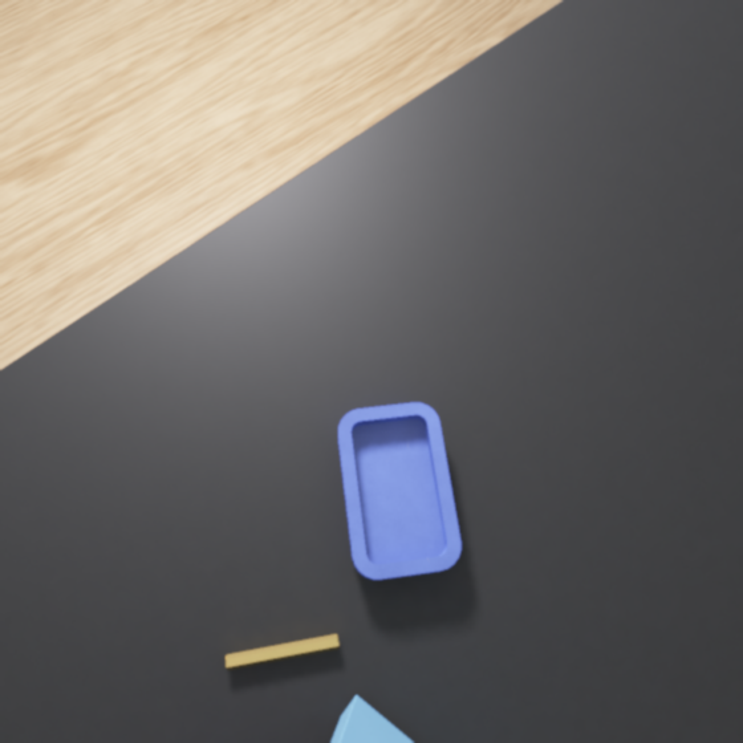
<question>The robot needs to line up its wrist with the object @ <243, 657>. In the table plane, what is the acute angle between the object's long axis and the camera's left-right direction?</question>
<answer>10°</answer>
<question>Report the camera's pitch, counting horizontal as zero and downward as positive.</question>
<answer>70°</answer>
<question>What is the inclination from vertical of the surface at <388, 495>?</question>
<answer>90°</answer>
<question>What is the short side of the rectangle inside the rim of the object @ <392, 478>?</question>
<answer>4.4 centimetres</answer>
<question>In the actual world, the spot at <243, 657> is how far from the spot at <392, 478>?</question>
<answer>12.2 centimetres</answer>
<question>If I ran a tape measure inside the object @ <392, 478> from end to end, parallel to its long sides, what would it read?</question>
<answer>8.0 centimetres</answer>
